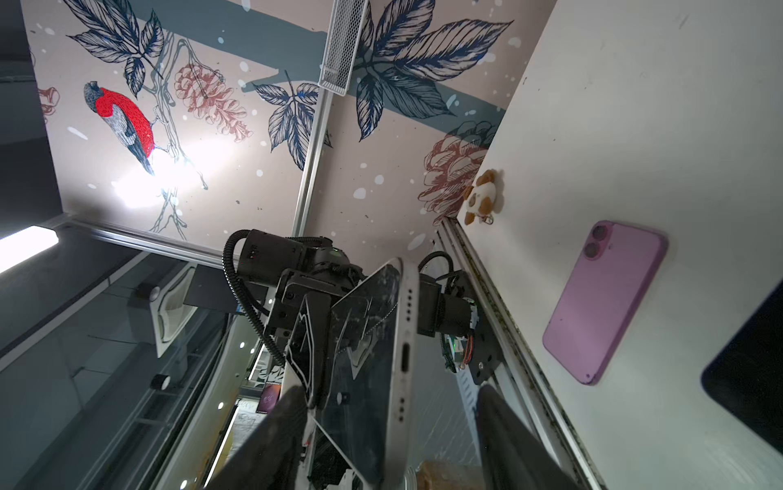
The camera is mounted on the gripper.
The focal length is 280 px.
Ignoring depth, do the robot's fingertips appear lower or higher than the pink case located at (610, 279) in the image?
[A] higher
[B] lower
B
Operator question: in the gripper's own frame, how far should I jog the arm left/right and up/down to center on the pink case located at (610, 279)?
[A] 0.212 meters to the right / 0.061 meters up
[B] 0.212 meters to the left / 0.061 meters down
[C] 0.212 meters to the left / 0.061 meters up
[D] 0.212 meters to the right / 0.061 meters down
D
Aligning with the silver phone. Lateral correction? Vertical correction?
0.009 meters to the left / 0.010 meters down.
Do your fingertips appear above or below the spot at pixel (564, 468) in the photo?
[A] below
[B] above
B
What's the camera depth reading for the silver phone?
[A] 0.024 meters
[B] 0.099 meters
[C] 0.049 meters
B
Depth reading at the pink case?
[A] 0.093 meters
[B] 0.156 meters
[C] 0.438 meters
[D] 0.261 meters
D
